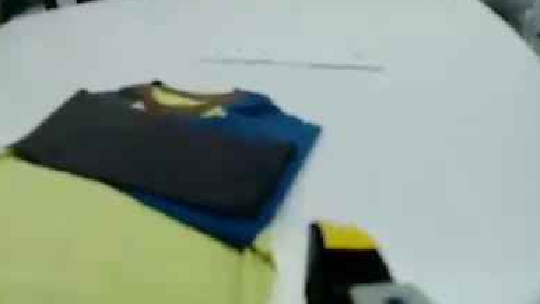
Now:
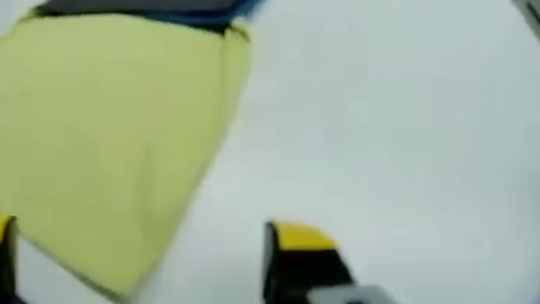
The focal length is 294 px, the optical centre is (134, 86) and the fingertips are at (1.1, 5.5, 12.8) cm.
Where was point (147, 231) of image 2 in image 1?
out of view
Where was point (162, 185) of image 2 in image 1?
out of view
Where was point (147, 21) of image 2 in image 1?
[144, 207]
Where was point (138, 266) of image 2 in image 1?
out of view
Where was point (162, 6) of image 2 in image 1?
[166, 187]
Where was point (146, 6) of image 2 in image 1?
[144, 182]
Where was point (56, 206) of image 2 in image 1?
out of view
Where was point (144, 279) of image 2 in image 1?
out of view
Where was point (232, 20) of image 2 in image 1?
[256, 235]
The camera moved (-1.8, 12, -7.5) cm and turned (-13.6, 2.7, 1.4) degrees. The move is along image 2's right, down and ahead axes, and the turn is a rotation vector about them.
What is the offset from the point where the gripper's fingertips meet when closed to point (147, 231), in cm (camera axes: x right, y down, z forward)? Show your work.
Same point in image 1: out of view, so can't triangulate
Depth by eye ≈ 15.4 cm
Right of the camera ≈ 0.7 cm
Down from the camera ≈ 8.3 cm
Offset = (right, down, depth) - fingertips = (0.7, 8.3, 15.4) - (1.1, 5.5, 12.8) = (-0.4, 2.8, 2.6) cm
Between the fingers? no
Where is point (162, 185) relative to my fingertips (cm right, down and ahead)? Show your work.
Same point in image 1: out of view, so can't triangulate
Depth by eye ≈ 17.5 cm
Right of the camera ≈ 1.7 cm
Down from the camera ≈ 6.2 cm
Offset = (right, down, depth) - fingertips = (1.7, 6.2, 17.5) - (1.1, 5.5, 12.8) = (0.6, 0.7, 4.7) cm
Between the fingers? no
